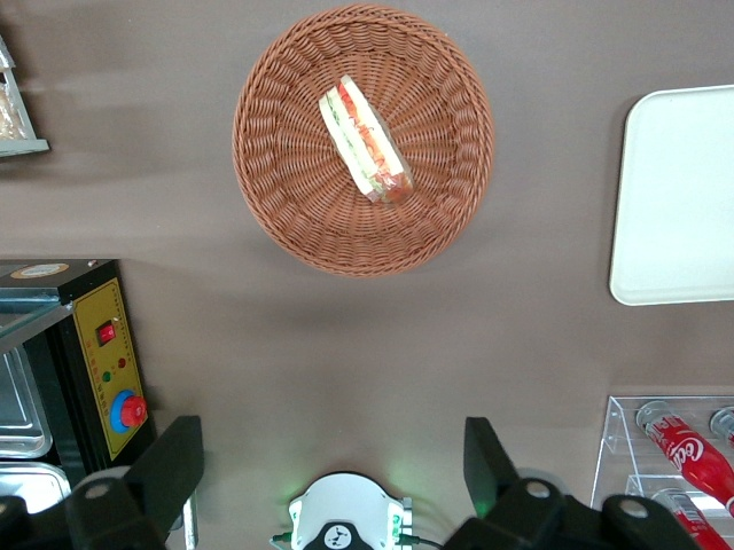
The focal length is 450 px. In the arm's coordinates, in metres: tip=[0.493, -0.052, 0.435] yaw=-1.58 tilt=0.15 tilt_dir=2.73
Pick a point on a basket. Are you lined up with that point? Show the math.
Basket: at (275, 185)
Going straight down, the gripper lands at: (378, 221)
Offset right in the image ≈ -0.126 m
Offset up in the image ≈ 0.047 m
Image right, in the arm's axes = (cos(yaw), sin(yaw)) = (cos(-1.58), sin(-1.58)) = (-0.009, -1.000)
Image up, in the arm's axes = (-sin(yaw), cos(yaw)) = (1.000, -0.009)
Move = offset right × image right + offset up × image up = -0.126 × (-0.009, -1.000) + 0.047 × (1.000, -0.009) = (0.048, 0.126) m
Target = tip + move = (0.493, -0.052) + (0.048, 0.126) = (0.541, 0.074) m
Length of the move = √(0.048² + 0.126²) = 0.135 m
Lined up (within 0.02 m)? 0.135 ≥ 0.02, so no
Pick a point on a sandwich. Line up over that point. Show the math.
Sandwich: at (365, 140)
Going straight down, the gripper lands at: (378, 221)
Offset right in the image ≈ -0.010 m
Offset up in the image ≈ 0.099 m
Image right, in the arm's axes = (cos(yaw), sin(yaw)) = (cos(-1.58), sin(-1.58)) = (-0.009, -1.000)
Image up, in the arm's axes = (-sin(yaw), cos(yaw)) = (1.000, -0.009)
Move = offset right × image right + offset up × image up = -0.010 × (-0.009, -1.000) + 0.099 × (1.000, -0.009) = (0.099, 0.009) m
Target = tip + move = (0.493, -0.052) + (0.099, 0.009) = (0.592, -0.043) m
Length of the move = √(0.099² + 0.009²) = 0.099 m
Lined up before the move (within 0.02 m)? 0.099 ≥ 0.02, so no
